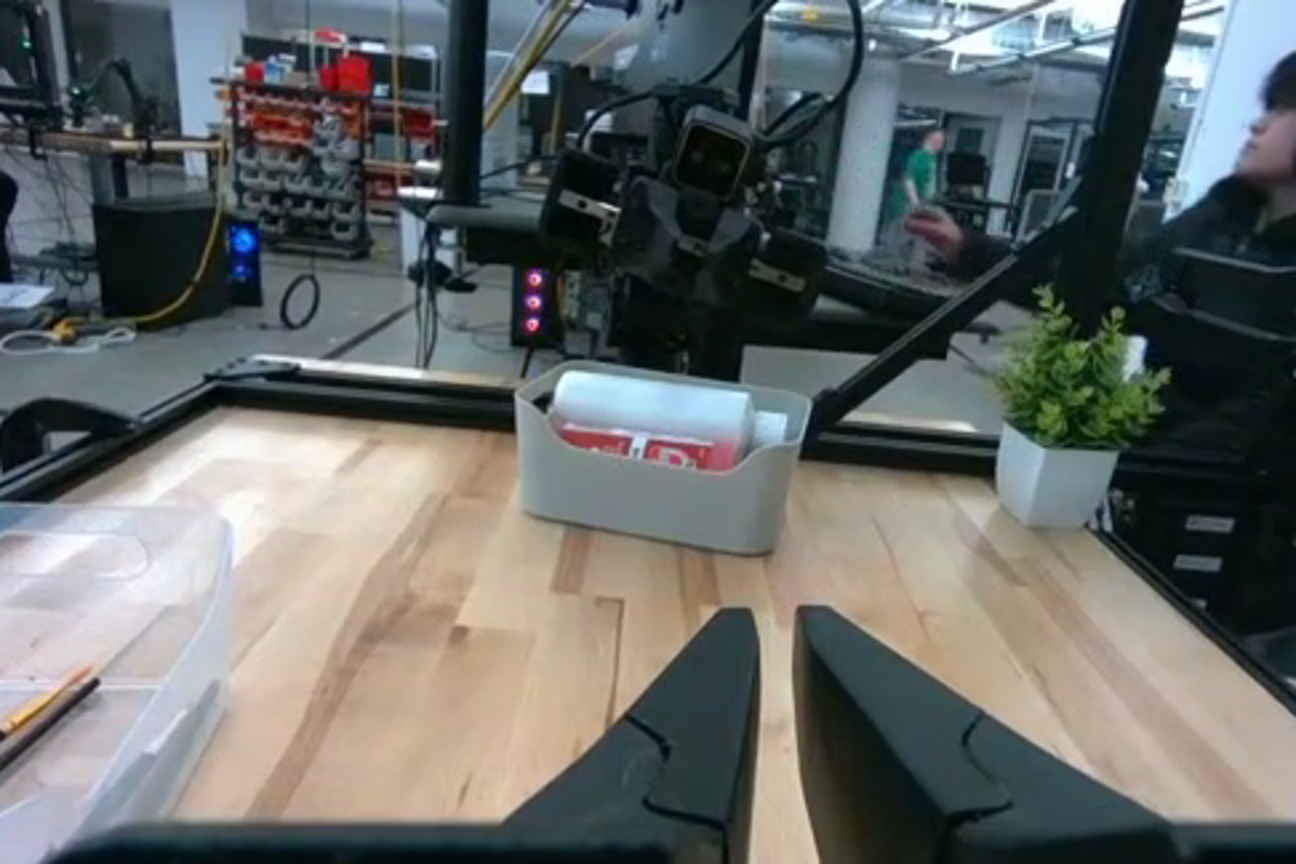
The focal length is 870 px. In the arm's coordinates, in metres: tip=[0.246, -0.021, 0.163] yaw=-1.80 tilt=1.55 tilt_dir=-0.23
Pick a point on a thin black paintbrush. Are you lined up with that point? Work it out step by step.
Thin black paintbrush: at (17, 745)
Going straight down, the gripper lands: below the picture
Gap right in the picture ~ -0.251 m
Gap up in the picture ~ 0.168 m
Picture right, in the arm's axes = (cos(yaw), sin(yaw)) = (cos(-1.80), sin(-1.80)) = (-0.227, -0.974)
Picture up, in the arm's axes = (-sin(yaw), cos(yaw)) = (0.974, -0.227)
Move = gap right * picture right + gap up * picture up = -0.251 * (-0.227, -0.974) + 0.168 * (0.974, -0.227) = (0.221, 0.206) m
Target = tip + move = (0.246, -0.021) + (0.221, 0.206) = (0.467, 0.185) m
Length of the move = sqrt(0.221**2 + 0.206**2) = 0.302 m
Lined up (within 0.02 m)? 0.302 >= 0.02, so no
